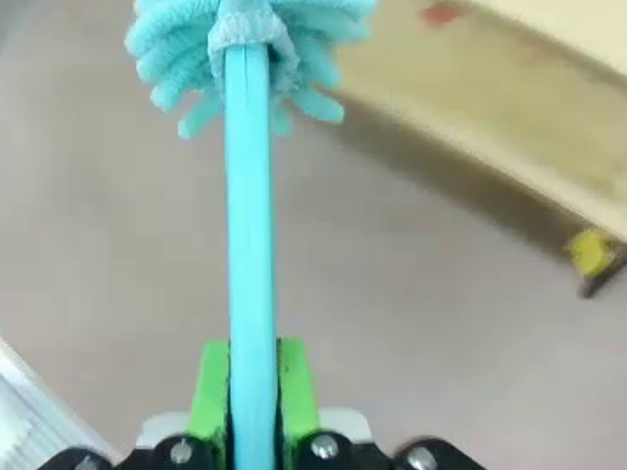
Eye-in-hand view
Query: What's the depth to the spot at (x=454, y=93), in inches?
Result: 19.2 in
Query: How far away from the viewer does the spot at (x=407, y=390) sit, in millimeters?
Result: 584 mm
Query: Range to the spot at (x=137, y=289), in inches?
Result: 25.8 in
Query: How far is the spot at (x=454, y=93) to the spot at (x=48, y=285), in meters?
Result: 0.484 m
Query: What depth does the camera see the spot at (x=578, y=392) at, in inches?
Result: 21.9 in
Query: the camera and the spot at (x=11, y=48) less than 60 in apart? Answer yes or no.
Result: yes
